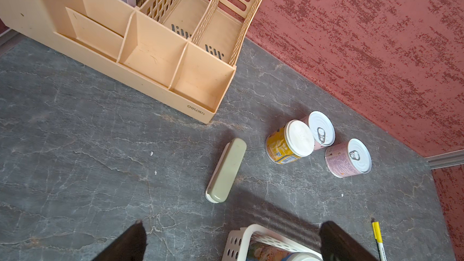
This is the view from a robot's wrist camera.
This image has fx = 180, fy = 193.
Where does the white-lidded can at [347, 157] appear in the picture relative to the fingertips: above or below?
The white-lidded can at [347, 157] appears above the fingertips in the picture.
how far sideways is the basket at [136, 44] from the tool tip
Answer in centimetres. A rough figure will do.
Just about 16 cm left.
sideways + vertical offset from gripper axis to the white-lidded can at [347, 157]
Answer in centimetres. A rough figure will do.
The gripper should go 25 cm right and 15 cm down.
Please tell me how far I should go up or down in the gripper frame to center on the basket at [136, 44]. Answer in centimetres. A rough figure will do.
The up/down move of the end effector in its own frame that lines it up with the basket at [136, 44] is 7 cm up.
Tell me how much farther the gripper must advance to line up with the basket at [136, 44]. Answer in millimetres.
About 269 mm.
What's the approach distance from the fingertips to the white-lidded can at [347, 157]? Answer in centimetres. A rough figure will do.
27 cm ahead.
